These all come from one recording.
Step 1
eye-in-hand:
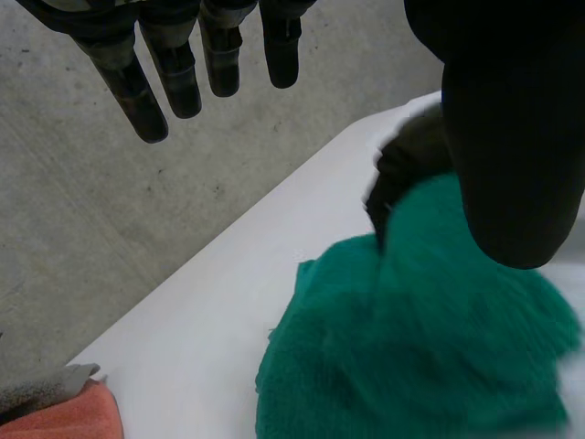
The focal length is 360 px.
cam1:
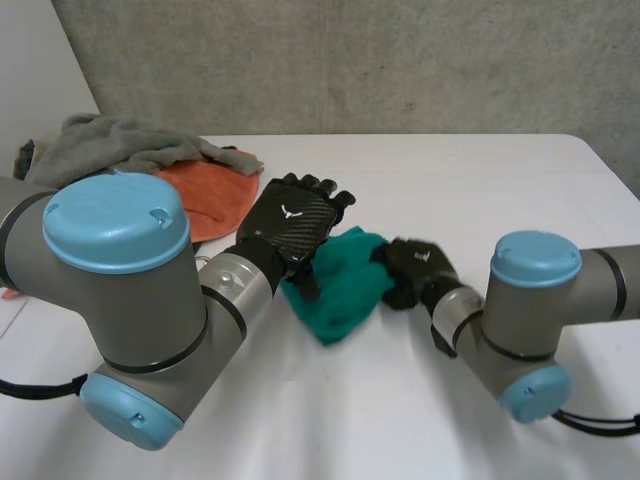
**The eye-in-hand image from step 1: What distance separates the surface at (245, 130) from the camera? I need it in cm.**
Maybe 77.4 cm.

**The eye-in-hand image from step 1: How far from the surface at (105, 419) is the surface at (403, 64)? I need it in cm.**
Around 113.2 cm.

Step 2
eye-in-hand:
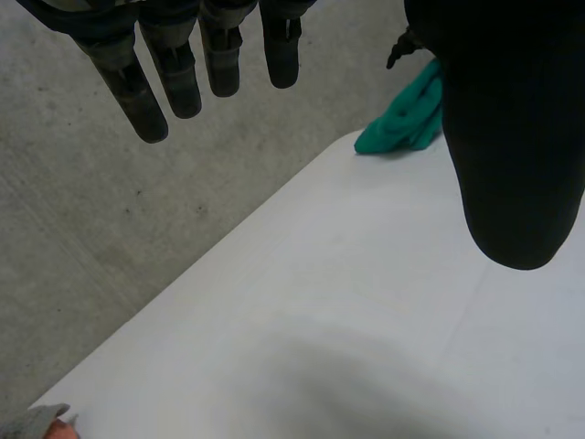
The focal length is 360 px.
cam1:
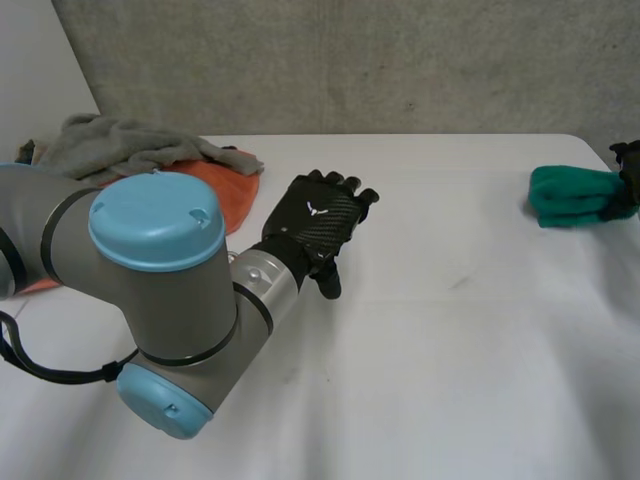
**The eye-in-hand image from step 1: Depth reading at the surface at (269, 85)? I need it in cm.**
It's about 80.7 cm away.

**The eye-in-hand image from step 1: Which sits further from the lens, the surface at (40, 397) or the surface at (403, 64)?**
The surface at (403, 64) lies farther out.

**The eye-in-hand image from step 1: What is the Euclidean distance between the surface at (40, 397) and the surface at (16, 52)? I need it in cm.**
The distance is about 50.2 cm.

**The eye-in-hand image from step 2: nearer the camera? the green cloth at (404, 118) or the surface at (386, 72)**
I'd say the green cloth at (404, 118).

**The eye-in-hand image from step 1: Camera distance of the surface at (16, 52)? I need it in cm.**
Maybe 54.2 cm.

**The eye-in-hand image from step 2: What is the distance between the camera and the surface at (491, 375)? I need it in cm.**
The surface at (491, 375) sits about 20.9 cm away.

